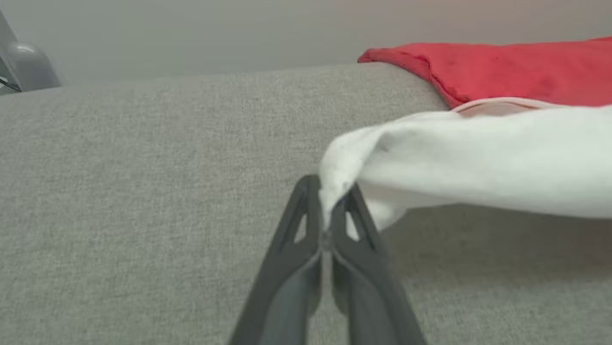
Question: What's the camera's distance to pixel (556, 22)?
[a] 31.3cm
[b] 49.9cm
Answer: [b]

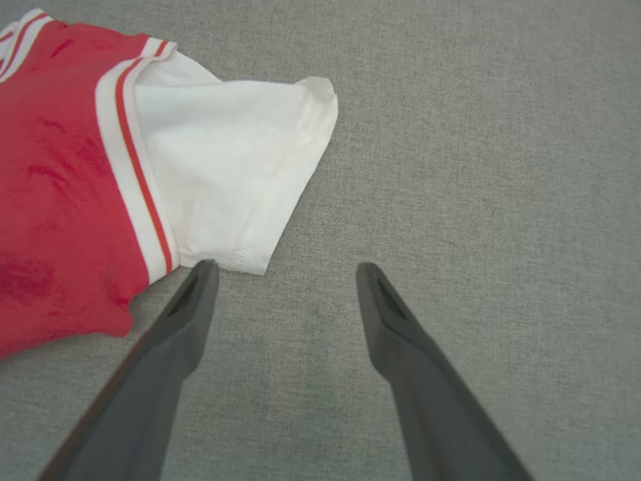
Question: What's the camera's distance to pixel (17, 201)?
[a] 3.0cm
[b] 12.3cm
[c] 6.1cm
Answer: [b]

